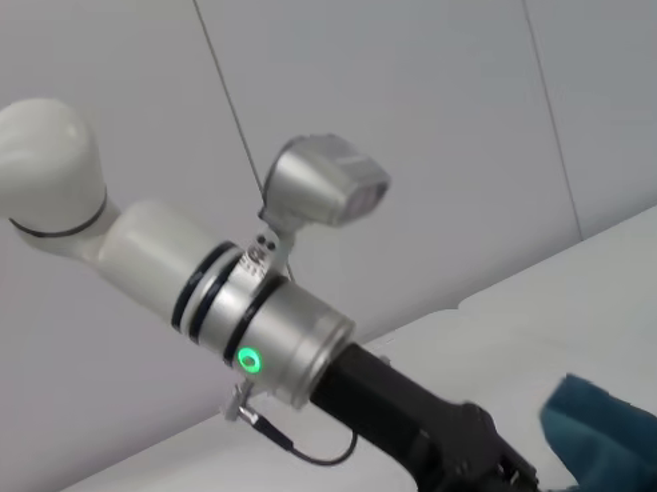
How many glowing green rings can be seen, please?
There is one glowing green ring.
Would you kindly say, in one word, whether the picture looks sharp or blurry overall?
Blurry
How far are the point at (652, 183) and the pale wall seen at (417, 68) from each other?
37.5 cm
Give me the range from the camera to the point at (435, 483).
42.4 cm
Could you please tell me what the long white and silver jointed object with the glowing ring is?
A robot arm
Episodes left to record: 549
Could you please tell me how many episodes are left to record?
There are 549 episodes left to record.
